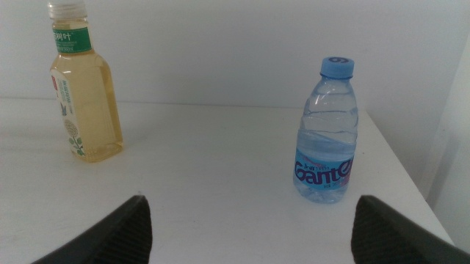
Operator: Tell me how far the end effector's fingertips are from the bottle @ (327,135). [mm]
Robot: About 252 millimeters
